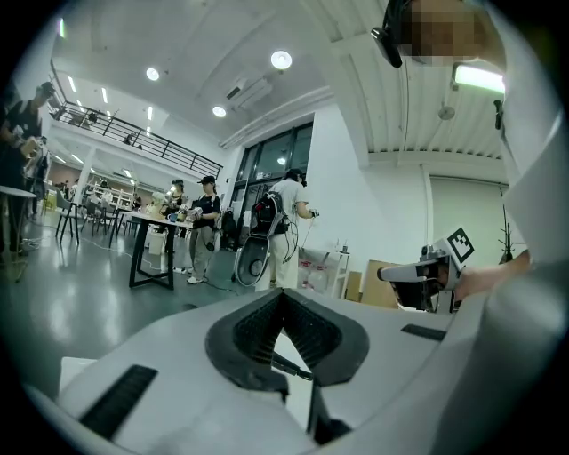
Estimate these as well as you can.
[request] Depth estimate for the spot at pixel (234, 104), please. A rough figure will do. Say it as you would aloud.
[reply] three hundred eighty-seven centimetres
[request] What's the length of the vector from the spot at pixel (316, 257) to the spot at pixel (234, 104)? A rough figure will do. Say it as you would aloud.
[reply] five hundred seventy-nine centimetres
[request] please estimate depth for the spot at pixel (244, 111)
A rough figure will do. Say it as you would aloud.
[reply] four hundred twenty-three centimetres
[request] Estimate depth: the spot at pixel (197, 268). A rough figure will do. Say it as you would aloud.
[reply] one hundred fifty-nine centimetres
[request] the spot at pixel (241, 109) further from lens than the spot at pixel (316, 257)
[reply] yes
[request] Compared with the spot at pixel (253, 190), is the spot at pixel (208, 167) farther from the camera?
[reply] yes
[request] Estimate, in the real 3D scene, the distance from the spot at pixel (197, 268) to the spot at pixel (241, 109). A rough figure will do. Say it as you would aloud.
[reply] five hundred sixty-three centimetres
